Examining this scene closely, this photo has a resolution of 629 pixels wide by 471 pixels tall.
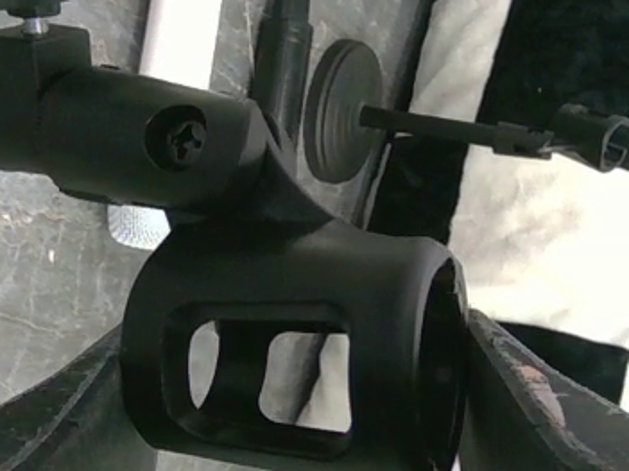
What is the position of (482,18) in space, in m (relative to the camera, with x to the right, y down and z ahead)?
(0.143, -0.185, 0.658)

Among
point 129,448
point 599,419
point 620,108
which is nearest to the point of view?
point 599,419

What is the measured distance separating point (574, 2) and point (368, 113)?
0.665 ft

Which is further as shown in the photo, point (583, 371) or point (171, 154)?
point (583, 371)

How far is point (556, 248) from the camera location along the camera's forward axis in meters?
0.591

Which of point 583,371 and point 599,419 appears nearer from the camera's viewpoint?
point 599,419

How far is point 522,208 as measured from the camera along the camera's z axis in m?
0.604

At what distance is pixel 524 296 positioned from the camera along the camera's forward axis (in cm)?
58.7

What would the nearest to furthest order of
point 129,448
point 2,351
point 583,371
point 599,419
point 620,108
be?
1. point 599,419
2. point 129,448
3. point 2,351
4. point 583,371
5. point 620,108

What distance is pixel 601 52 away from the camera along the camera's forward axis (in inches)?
24.44

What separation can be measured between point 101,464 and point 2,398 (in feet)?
0.916

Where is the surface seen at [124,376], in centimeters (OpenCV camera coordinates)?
(-2.9, 2.1, 11.7)

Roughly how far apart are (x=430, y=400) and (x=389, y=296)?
0.058 ft

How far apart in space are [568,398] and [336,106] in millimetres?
479

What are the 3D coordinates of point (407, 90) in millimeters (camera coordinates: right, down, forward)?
(89, -140, 745)

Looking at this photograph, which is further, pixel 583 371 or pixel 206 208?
pixel 583 371

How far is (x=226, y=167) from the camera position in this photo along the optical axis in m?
0.124

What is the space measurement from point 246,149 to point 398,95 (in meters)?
0.622

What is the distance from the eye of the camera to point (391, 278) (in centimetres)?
11.1

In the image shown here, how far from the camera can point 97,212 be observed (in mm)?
382

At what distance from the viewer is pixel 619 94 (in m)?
0.614

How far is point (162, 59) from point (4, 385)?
0.166m

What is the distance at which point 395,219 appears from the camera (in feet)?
2.144
